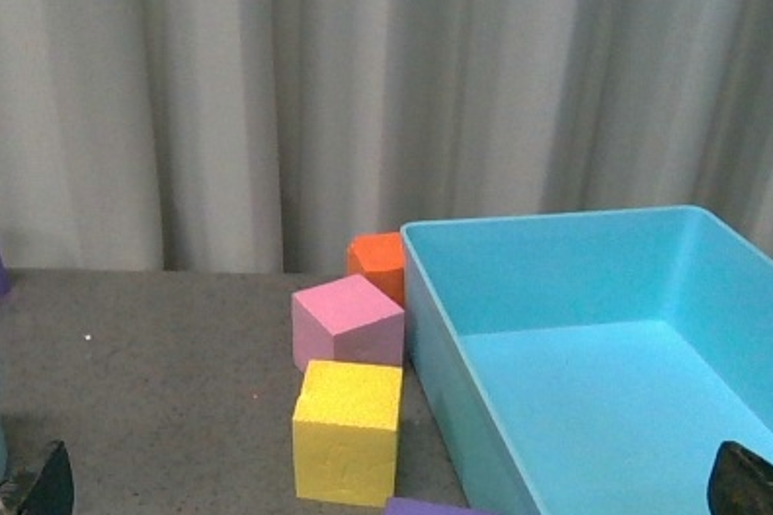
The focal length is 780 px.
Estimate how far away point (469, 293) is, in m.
0.609
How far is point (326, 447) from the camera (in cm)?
44.9
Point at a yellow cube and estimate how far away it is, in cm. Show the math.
Pixel: (346, 410)
Edges: (340, 502), (350, 363)
Span in pixels = sqrt((350 - 340)^2 + (502 - 363)^2) = 139 px
Real span: about 8.3 cm
Distance from the camera = focal length * real span / span in pixels = 780 * 8.3 / 139 = 46.6 cm
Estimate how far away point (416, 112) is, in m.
0.680
